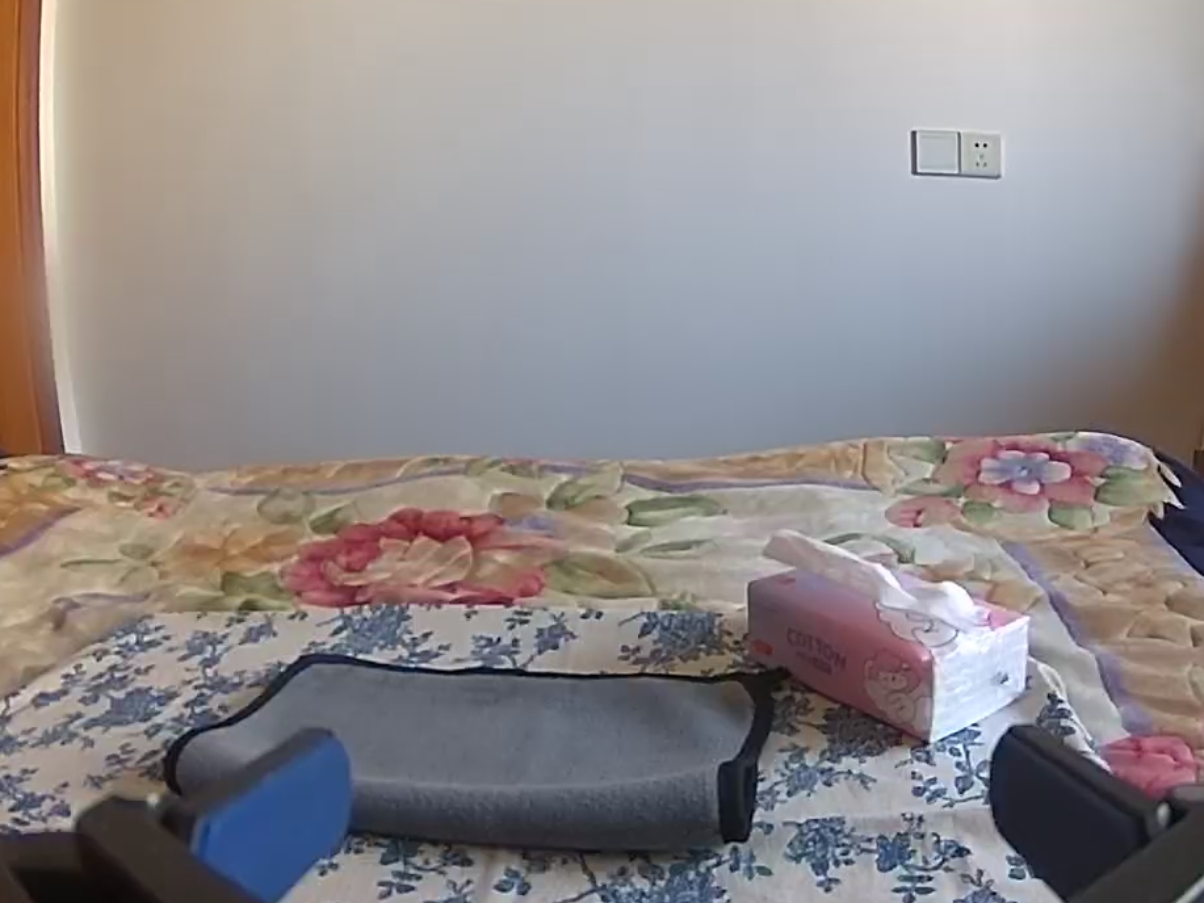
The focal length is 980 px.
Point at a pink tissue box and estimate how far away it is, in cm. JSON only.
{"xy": [906, 667], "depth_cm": 49.9}
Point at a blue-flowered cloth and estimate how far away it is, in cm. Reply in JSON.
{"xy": [877, 874], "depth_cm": 39.2}
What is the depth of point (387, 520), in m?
0.968
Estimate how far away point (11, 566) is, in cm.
77.6
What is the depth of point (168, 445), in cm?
191.8
